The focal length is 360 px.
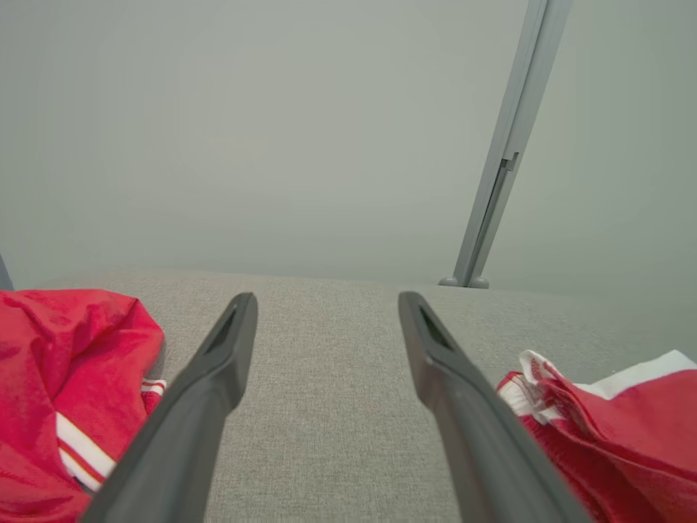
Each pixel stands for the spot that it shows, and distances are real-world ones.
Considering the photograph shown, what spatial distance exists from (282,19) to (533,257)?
66.4cm

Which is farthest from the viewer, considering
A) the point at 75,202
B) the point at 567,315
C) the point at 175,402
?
the point at 75,202

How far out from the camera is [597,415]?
0.658 feet

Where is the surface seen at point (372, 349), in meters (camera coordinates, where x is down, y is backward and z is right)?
(0.079, -0.316, 0.021)

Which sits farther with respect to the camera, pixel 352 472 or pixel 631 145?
pixel 631 145

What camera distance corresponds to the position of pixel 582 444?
0.192 m

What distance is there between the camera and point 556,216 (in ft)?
2.435

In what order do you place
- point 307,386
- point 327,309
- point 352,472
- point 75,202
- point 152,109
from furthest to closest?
point 75,202, point 152,109, point 327,309, point 307,386, point 352,472

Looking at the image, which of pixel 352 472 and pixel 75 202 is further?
pixel 75 202

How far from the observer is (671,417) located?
0.666ft

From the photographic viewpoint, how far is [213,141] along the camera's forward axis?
63.1 centimetres

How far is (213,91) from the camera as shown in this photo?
59.8 centimetres

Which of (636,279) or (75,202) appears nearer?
(75,202)

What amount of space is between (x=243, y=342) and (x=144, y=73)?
0.668 meters

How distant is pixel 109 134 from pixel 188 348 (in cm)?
52.2

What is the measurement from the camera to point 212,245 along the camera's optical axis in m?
0.716

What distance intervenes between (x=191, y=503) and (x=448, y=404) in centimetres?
5.2

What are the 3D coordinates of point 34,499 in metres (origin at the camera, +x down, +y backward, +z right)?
(0.115, -0.154, -0.152)

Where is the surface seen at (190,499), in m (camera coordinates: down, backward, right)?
(0.041, -0.058, -0.027)

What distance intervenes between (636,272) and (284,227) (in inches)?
31.08

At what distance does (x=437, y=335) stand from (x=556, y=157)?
739mm

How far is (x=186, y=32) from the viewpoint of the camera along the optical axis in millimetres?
558

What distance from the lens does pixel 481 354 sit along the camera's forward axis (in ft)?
1.060
